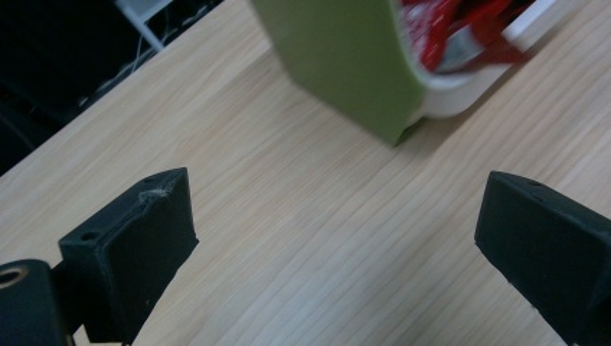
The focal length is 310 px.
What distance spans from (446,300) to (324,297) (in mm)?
58

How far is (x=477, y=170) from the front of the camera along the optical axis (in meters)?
0.167

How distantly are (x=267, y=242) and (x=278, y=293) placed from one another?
32mm

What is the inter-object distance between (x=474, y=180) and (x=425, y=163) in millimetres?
27

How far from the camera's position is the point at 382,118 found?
0.173 m

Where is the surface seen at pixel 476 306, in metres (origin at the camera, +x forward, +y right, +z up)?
(0.136, 0.075, -0.058)

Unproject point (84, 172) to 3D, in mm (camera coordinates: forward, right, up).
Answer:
(311, -222, 1)

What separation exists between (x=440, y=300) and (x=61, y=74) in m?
2.071

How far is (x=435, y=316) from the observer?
140mm

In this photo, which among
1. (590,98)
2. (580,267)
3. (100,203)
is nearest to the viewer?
(580,267)

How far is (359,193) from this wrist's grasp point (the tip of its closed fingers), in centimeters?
7.6

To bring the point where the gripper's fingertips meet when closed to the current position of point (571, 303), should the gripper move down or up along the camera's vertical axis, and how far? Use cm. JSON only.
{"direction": "down", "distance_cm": 2.0}

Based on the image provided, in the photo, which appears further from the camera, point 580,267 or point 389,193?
point 389,193

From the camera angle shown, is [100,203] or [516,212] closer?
[516,212]

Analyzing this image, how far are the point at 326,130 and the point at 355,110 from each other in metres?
0.033

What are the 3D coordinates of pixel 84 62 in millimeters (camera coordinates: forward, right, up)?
(1737, -1240, 620)

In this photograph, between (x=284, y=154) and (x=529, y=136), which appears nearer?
(x=529, y=136)

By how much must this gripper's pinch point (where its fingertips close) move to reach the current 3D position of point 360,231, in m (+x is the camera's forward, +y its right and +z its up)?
(0.060, 0.021, -0.025)

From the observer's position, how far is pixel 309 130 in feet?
0.748

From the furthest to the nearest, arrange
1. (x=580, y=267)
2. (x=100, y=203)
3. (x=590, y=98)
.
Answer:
(x=100, y=203) > (x=590, y=98) > (x=580, y=267)

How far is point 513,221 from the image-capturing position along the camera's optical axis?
7.9 centimetres

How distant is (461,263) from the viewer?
0.482 feet

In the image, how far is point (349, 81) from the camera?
0.174m

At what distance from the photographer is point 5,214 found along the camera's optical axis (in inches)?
12.78

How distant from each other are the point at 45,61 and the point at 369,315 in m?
2.016

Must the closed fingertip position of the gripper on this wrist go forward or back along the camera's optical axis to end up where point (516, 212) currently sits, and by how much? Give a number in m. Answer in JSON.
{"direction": "back", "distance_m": 0.035}

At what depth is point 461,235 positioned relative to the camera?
15.3 cm
